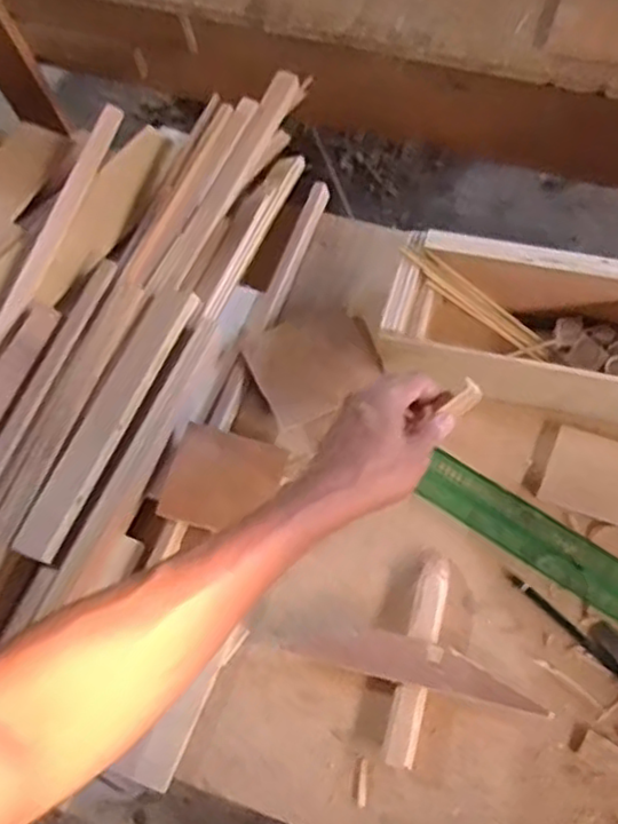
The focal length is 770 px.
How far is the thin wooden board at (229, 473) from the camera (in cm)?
62.3
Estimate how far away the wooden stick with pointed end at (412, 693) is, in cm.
57.5
